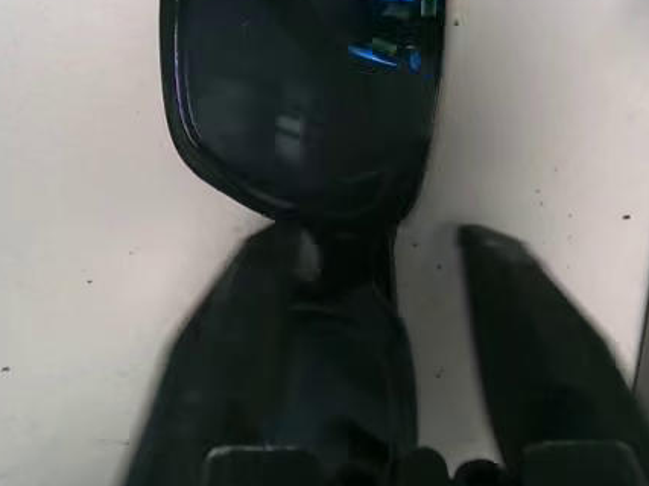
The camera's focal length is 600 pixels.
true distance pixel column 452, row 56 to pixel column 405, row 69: 1.4 centimetres
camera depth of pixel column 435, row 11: 10.8 centimetres
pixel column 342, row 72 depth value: 11.3 centimetres
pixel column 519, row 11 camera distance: 11.6 centimetres
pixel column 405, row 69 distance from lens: 11.2 centimetres
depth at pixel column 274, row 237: 12.1 centimetres
